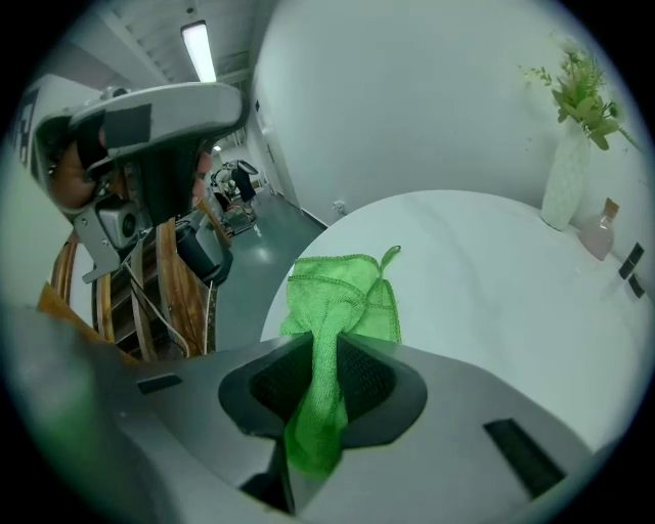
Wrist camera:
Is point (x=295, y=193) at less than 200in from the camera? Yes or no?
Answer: Yes
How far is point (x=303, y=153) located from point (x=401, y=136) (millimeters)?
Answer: 1091mm
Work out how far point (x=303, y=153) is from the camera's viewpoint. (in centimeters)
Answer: 126.2cm
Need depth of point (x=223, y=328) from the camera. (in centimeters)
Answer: 103.3cm
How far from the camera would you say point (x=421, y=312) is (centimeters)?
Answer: 12.0cm
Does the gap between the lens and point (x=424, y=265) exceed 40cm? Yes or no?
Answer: No
